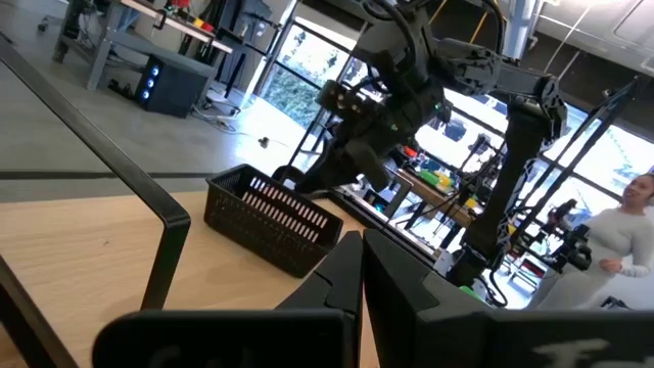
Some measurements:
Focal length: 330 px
The straight-line distance between the gripper tips and the black basket seen at (302, 224) is 0.40 m.
